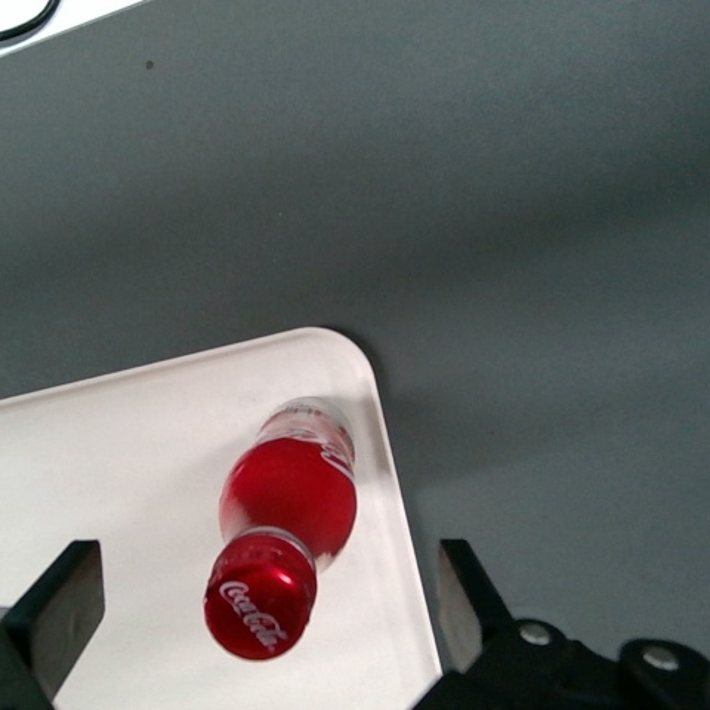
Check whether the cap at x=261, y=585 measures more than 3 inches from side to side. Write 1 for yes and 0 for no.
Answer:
0
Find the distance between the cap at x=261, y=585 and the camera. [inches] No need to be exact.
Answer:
6 inches
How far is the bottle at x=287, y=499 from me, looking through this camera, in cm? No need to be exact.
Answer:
19 centimetres
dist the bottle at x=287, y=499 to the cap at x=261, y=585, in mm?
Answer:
45 millimetres
